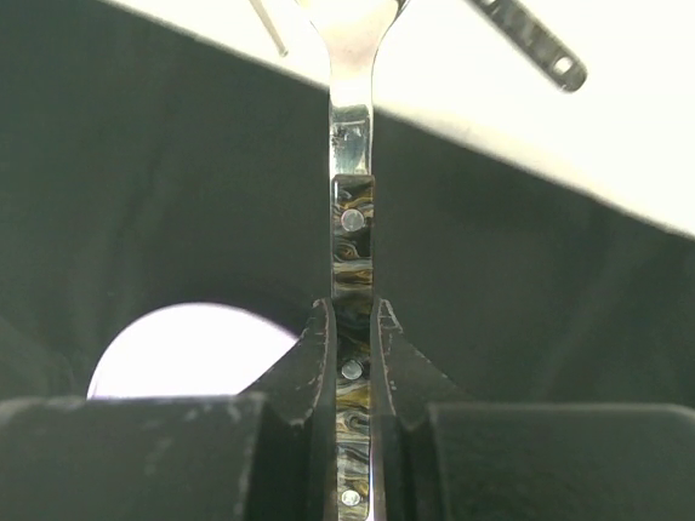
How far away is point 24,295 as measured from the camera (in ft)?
1.12

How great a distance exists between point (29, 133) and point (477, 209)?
29.9 cm

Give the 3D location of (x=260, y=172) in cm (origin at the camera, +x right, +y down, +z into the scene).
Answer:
(-4.9, -4.9, 26.5)

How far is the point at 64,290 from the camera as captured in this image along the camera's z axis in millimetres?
328

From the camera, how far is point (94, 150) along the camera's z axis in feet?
1.00

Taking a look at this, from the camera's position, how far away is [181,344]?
0.930 feet

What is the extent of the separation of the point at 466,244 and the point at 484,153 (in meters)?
0.04

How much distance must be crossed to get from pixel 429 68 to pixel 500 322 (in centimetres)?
12.9

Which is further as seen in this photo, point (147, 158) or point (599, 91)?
point (147, 158)

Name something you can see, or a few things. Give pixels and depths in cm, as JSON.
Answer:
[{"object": "spoon", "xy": [349, 141], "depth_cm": 13.1}]

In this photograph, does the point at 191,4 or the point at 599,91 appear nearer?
the point at 599,91

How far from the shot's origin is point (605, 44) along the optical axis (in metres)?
0.20

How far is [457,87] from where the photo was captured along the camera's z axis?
0.738 ft

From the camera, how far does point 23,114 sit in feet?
1.05

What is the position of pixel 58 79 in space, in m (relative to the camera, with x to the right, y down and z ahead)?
(-0.186, -0.117, 0.307)

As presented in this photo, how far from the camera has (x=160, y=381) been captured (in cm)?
29.9

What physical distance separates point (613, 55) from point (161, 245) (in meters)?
0.26

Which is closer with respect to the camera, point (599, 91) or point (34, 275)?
point (599, 91)
